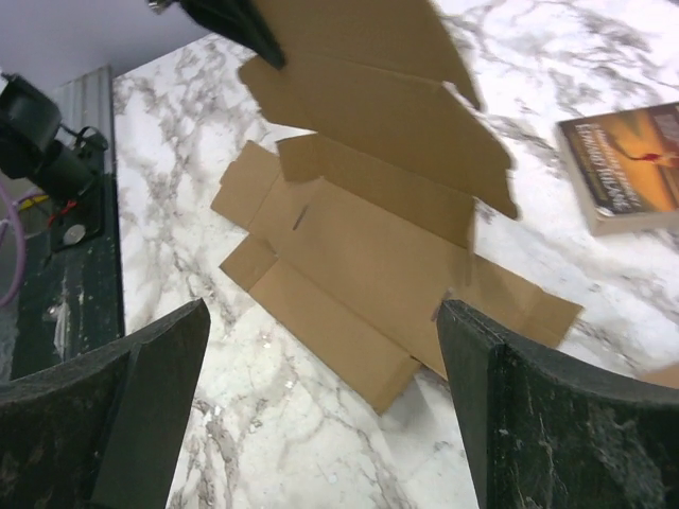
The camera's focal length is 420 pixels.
> Relative to the camera, what is the 3D location of the book? Give three values in centimeters along the axes x right, y down, z forward.
(25.2, -9.2, 37.2)
